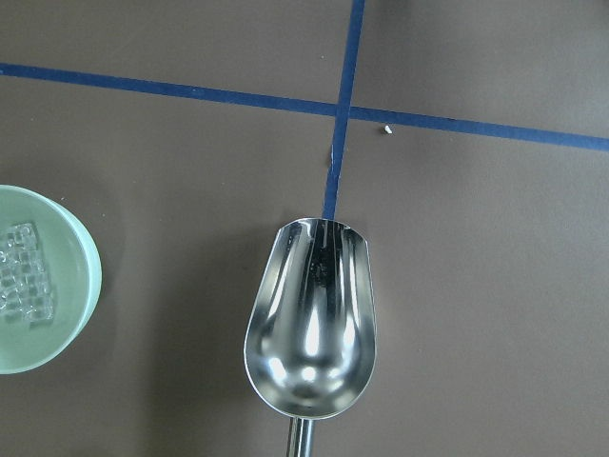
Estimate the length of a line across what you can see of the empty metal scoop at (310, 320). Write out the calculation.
Actual span ≈ 16.8 cm
Edge pixels: (310, 218), (310, 439)
Apparent span = 439 - 218 = 221 px
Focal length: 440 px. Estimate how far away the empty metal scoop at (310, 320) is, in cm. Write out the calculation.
Depth = focal length × actual span / apparent span = 440 × 16.8 / 221 = 33.4 cm
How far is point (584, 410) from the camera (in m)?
0.356
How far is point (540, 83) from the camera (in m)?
0.351
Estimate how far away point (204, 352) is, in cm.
36.6
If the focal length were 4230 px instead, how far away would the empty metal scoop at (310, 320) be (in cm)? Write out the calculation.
Depth = focal length × actual span / apparent span = 4230 × 16.8 / 221 = 321.6 cm
